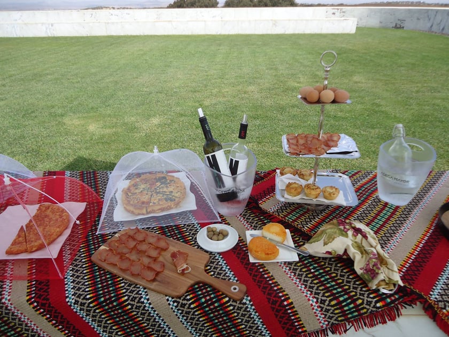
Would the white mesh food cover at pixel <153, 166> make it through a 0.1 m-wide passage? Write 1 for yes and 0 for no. 0
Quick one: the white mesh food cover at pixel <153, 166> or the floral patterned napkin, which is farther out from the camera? the white mesh food cover
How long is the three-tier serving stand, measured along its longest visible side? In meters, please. roughly 0.50 m
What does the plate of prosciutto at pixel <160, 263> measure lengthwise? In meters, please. roughly 0.42 m
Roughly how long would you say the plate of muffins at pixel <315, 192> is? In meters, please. roughly 0.26 m
